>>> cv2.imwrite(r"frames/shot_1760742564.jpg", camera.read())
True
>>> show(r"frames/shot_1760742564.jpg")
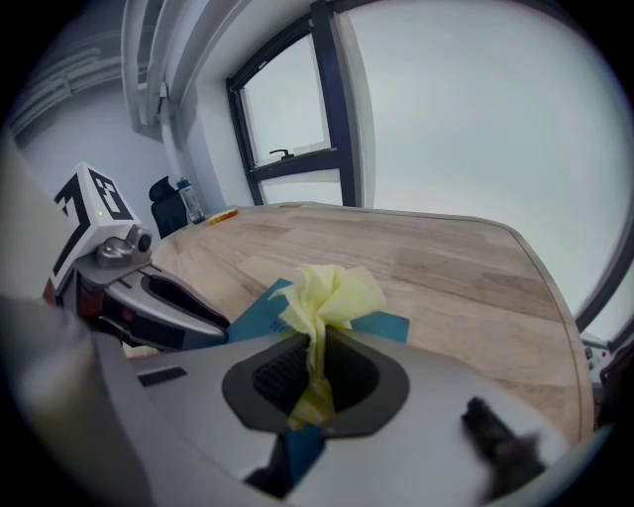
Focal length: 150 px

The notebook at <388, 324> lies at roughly 0.103 m from the camera.
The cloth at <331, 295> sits 0.107 m from the camera.
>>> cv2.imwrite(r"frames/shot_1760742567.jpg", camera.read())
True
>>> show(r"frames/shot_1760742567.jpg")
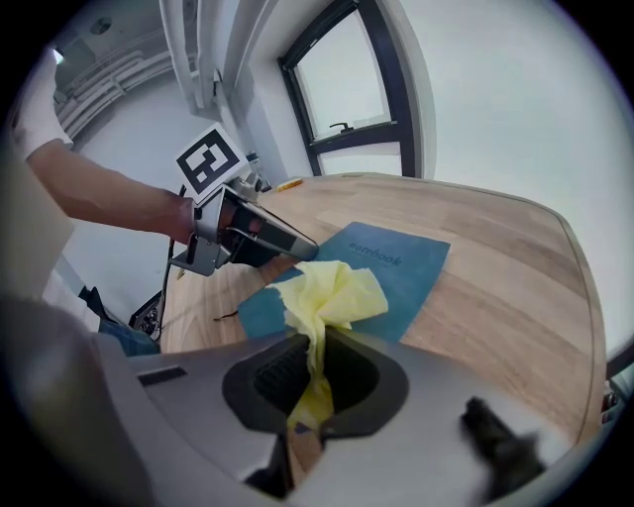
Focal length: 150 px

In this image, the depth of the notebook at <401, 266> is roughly 0.139 m.
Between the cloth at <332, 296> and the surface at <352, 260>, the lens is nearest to the cloth at <332, 296>.
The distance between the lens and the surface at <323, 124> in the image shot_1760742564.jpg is 0.660 m.
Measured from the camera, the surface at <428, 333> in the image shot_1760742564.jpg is 0.103 m away.
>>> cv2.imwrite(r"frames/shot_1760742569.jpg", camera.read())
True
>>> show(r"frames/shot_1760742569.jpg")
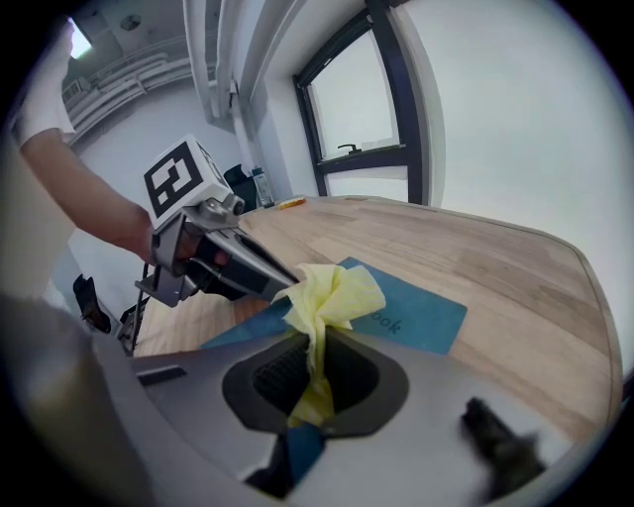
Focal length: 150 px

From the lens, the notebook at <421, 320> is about 0.097 m away.
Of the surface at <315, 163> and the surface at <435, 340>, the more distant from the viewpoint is the surface at <315, 163>.
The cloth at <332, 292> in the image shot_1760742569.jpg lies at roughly 0.110 m from the camera.
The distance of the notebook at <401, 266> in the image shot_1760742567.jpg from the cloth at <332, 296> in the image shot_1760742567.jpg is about 0.081 m.
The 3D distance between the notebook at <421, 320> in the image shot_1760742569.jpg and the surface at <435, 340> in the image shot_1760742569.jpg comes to 0.019 m.
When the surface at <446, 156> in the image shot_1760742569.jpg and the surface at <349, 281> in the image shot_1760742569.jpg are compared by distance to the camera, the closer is the surface at <349, 281> in the image shot_1760742569.jpg.
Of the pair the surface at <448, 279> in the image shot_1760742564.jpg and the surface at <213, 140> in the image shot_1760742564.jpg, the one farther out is the surface at <213, 140> in the image shot_1760742564.jpg.
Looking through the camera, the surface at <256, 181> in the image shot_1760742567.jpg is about 0.180 m away.
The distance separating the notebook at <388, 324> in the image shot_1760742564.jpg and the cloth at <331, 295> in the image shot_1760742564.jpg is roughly 0.051 m.
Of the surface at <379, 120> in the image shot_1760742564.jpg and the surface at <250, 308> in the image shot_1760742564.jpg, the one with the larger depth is the surface at <379, 120> in the image shot_1760742564.jpg.
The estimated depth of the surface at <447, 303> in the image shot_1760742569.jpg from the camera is 0.099 m.
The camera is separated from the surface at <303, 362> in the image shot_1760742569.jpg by 0.082 m.
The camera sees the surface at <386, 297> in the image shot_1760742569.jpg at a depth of 0.128 m.
